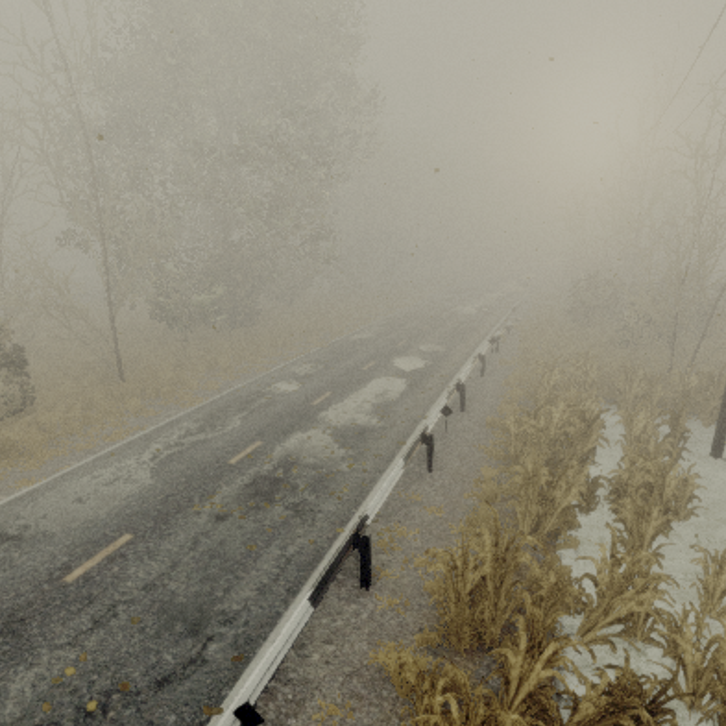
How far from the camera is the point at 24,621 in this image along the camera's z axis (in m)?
8.27

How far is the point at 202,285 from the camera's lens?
31240 mm

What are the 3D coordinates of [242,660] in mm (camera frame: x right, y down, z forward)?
(-1589, 3929, 7728)

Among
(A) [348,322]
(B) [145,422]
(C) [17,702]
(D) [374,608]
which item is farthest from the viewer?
(A) [348,322]

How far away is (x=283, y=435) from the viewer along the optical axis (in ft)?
52.2

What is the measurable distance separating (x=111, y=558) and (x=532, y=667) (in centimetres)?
701

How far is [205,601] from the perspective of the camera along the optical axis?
8854 mm

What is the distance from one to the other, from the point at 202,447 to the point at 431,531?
21.5ft

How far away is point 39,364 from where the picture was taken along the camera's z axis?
23297 millimetres

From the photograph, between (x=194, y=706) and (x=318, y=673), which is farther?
(x=318, y=673)

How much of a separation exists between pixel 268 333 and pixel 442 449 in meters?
17.1

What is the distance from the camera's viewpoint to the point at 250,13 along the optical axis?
25.2 meters

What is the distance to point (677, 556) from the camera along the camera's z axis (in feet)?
37.8

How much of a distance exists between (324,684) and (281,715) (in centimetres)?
71

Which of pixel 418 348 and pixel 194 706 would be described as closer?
pixel 194 706

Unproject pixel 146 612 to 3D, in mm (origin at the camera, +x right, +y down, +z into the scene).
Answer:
(-3162, 3649, 8544)

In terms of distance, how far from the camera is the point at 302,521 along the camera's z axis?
37.2 ft

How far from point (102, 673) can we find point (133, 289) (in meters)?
25.4

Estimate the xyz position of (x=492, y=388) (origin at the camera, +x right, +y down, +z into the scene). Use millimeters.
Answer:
(4721, 967, 21719)

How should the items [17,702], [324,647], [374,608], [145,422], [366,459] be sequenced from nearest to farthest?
1. [17,702]
2. [324,647]
3. [374,608]
4. [366,459]
5. [145,422]

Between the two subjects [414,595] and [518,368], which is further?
[518,368]

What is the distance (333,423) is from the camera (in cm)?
1688
